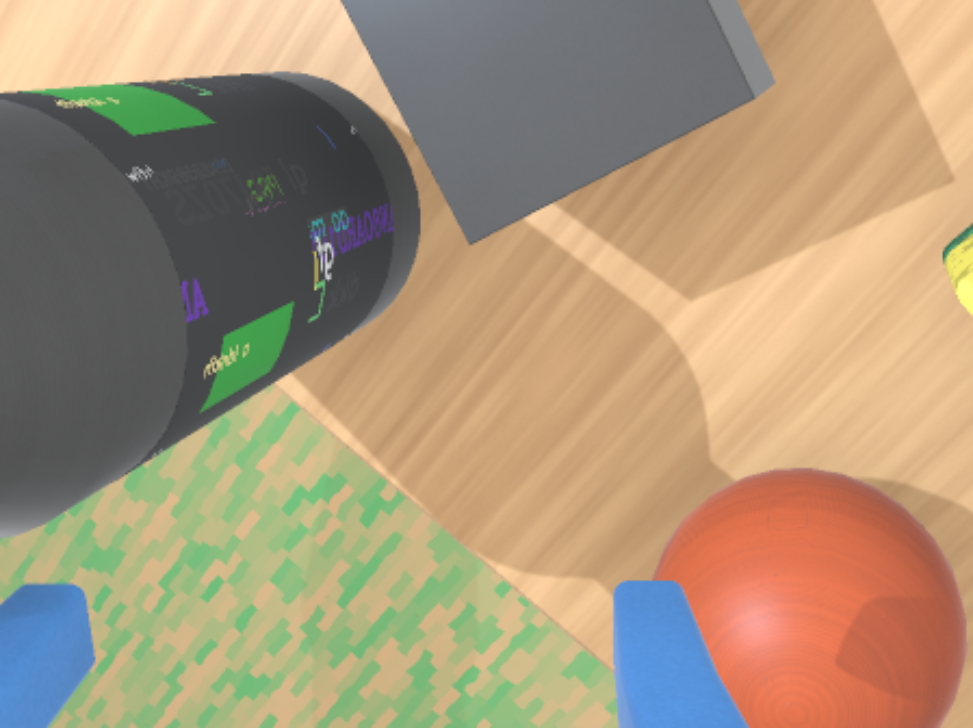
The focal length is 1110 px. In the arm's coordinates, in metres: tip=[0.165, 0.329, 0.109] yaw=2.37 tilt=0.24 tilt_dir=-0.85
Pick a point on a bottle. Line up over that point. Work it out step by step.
Bottle: pixel (107, 278)
Going straight down, the gripper lands at: (554, 381)
Offset right in the image ≈ -0.030 m
Offset up in the image ≈ 0.042 m
Image right, in the arm's axes = (cos(yaw), sin(yaw)) = (cos(2.37), sin(2.37)) = (-0.717, 0.697)
Image up, in the arm's axes = (-sin(yaw), cos(yaw)) = (-0.697, -0.717)
Move = offset right * image right + offset up * image up = -0.030 * (-0.717, 0.697) + 0.042 * (-0.697, -0.717) = (-0.008, -0.051) m
Target = tip + move = (0.165, 0.329) + (-0.008, -0.051) = (0.157, 0.278) m
Distance to move = sqrt((-0.008)^2 + (-0.051)^2) = 0.052 m
Lined up before the move (within 0.02 m)? 0.052 >= 0.02, so no
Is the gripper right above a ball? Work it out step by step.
Ball: pixel (824, 620)
Going straight down, the gripper lands at: (554, 381)
Offset right in the image ≈ 0.057 m
Offset up in the image ≈ -0.020 m
Image right, in the arm's axes = (cos(yaw), sin(yaw)) = (cos(2.37), sin(2.37)) = (-0.717, 0.697)
Image up, in the arm's axes = (-sin(yaw), cos(yaw)) = (-0.697, -0.717)
Move = offset right * image right + offset up * image up = 0.057 * (-0.717, 0.697) + (-0.020) * (-0.697, -0.717) = (-0.027, 0.054) m
Target = tip + move = (0.165, 0.329) + (-0.027, 0.054) = (0.138, 0.383) m
Distance to move = sqrt((-0.027)^2 + 0.054^2) = 0.060 m
Lined up (within 0.02 m)? 0.060 >= 0.02, so no
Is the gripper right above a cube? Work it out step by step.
Cube: pixel (547, 16)
Going straight down, the gripper lands at: (554, 381)
Offset right in the image ≈ 0.012 m
Offset up in the image ≈ 0.073 m
Image right, in the arm's axes = (cos(yaw), sin(yaw)) = (cos(2.37), sin(2.37)) = (-0.717, 0.697)
Image up, in the arm's axes = (-sin(yaw), cos(yaw)) = (-0.697, -0.717)
Move = offset right * image right + offset up * image up = 0.012 * (-0.717, 0.697) + 0.073 * (-0.697, -0.717) = (-0.059, -0.044) m
Target = tip + move = (0.165, 0.329) + (-0.059, -0.044) = (0.106, 0.285) m
Distance to move = sqrt((-0.059)^2 + (-0.044)^2) = 0.074 m
Lined up (within 0.02 m)? 0.074 >= 0.02, so no
